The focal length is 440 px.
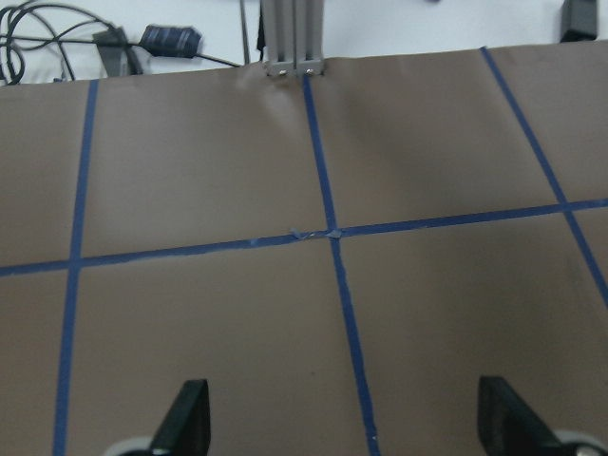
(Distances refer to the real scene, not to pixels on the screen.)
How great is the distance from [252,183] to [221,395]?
0.681 feet

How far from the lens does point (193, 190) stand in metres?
0.452

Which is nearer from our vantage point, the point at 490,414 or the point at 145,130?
the point at 490,414

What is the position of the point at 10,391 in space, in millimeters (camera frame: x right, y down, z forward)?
(-243, 133, 360)

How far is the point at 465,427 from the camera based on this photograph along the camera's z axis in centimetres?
35.7

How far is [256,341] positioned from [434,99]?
34.5 cm

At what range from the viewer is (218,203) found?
17.54 inches

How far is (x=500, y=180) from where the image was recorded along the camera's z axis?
18.38 inches

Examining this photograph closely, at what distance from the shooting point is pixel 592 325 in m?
0.397

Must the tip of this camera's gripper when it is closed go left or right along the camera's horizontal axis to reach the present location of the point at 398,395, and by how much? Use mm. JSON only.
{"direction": "right", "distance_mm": 64}

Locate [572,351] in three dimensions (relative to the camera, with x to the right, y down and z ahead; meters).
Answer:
(0.234, 0.107, 0.386)

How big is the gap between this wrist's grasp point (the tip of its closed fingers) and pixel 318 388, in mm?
220

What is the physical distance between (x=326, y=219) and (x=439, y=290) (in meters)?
0.127

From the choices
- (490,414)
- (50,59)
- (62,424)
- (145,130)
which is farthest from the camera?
(50,59)

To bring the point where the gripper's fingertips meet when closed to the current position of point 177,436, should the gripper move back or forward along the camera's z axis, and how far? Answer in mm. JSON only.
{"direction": "back", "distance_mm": 49}

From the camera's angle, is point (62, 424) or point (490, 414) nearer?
point (490, 414)

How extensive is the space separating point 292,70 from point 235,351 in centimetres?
32.2

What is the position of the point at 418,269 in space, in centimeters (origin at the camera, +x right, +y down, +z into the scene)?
(10.6, 3.8, 41.8)

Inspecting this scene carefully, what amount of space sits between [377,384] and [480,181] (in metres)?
0.239

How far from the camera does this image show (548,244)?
0.434 metres

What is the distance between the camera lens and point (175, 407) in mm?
126

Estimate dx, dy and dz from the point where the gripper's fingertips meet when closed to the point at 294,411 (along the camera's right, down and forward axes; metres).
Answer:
(-0.023, 0.091, 0.198)

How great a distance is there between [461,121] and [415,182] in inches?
4.15

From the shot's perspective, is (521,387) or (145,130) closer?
(521,387)

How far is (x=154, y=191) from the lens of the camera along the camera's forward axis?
1.477ft

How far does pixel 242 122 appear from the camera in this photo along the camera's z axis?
0.495 meters

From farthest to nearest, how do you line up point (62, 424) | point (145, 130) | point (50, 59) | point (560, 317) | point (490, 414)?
1. point (50, 59)
2. point (145, 130)
3. point (560, 317)
4. point (62, 424)
5. point (490, 414)
